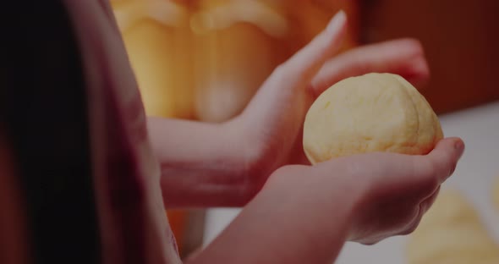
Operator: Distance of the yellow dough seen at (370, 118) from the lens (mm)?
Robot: Maybe 520 mm.
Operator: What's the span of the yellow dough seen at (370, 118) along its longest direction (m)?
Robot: About 0.088 m.
